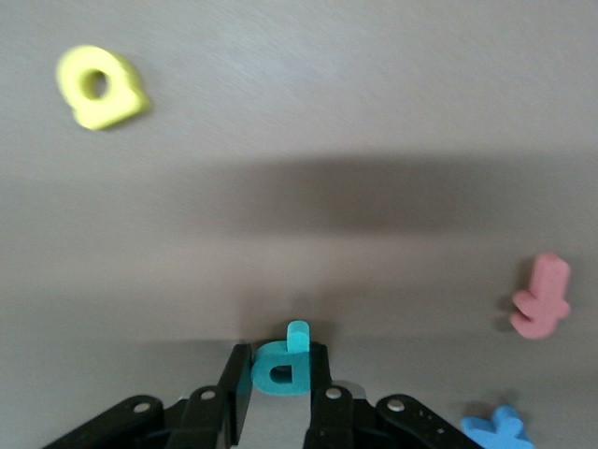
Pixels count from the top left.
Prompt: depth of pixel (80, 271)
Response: 0.15 m

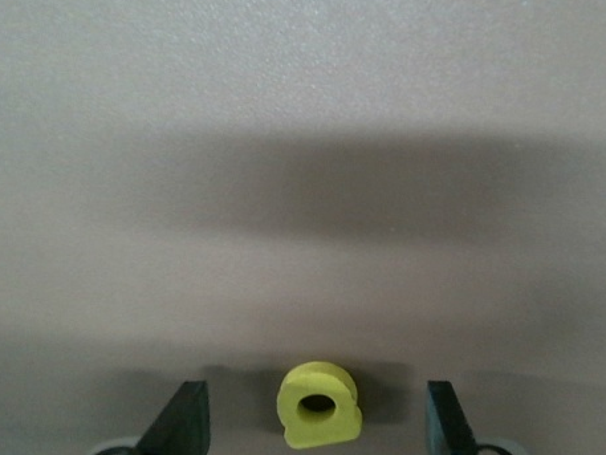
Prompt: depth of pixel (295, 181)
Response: 0.15 m

